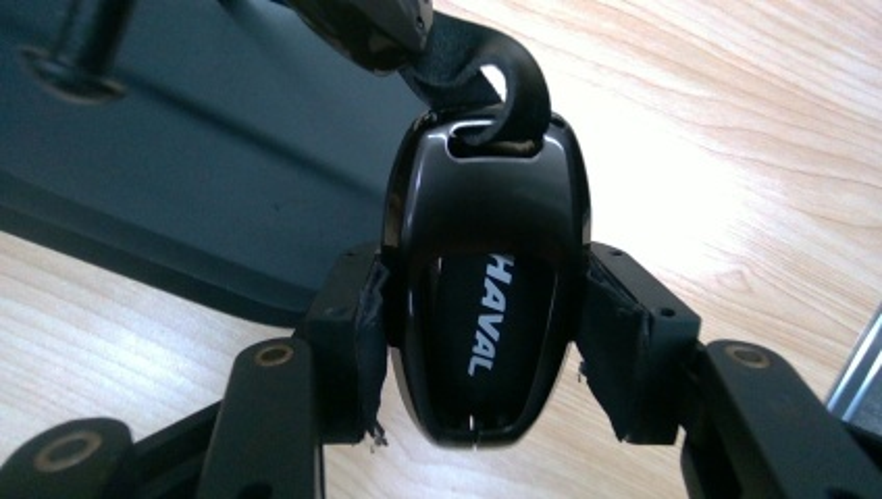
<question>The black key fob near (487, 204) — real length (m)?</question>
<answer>I make the black key fob near (487, 204) about 0.068 m.</answer>
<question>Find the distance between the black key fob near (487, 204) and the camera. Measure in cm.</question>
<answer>That's 9.0 cm.</answer>
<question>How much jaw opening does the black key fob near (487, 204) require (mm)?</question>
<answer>Something like 38 mm.</answer>
